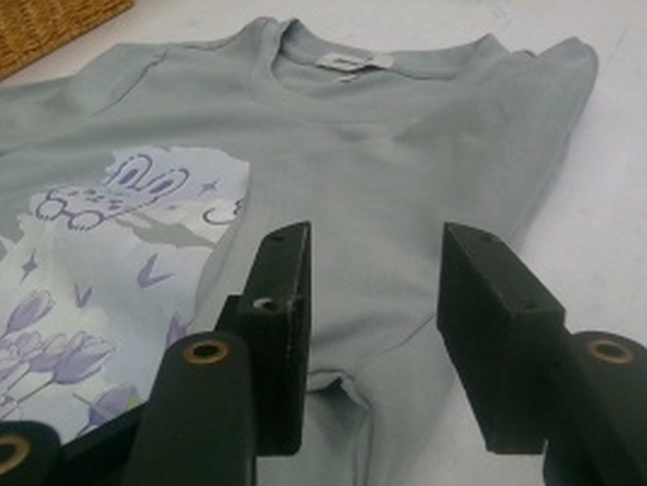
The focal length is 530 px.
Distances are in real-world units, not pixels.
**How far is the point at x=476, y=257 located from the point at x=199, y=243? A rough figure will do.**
16cm

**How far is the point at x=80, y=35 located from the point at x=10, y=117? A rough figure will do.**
15cm

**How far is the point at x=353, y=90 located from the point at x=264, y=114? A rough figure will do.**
6cm

